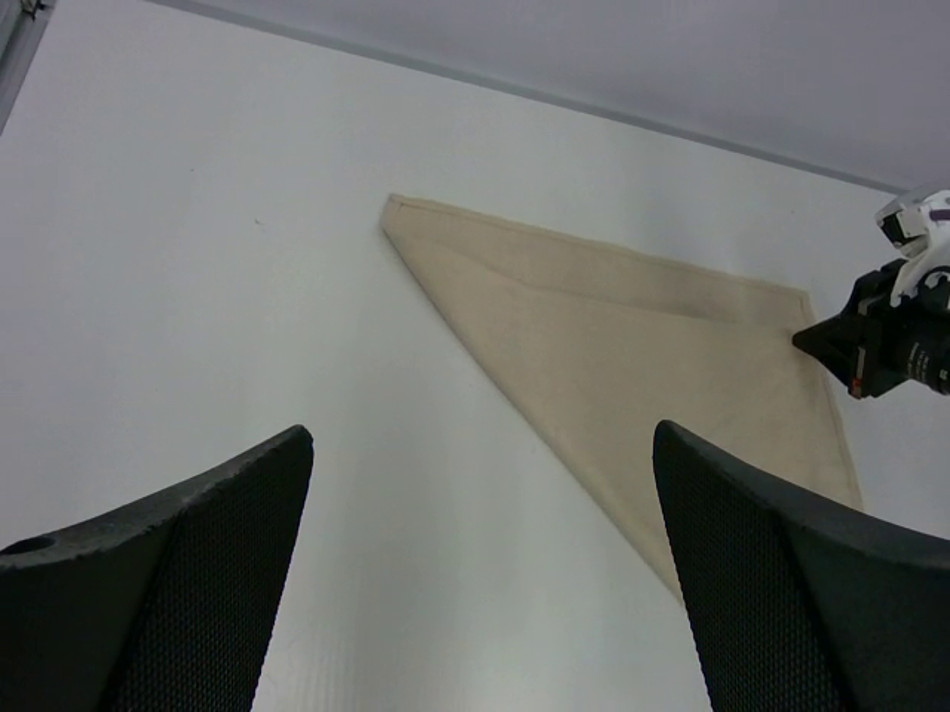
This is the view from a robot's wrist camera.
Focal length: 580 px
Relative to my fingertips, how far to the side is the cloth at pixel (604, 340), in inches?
5 in to the right.
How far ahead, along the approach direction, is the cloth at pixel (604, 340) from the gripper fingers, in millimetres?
Approx. 285 mm.
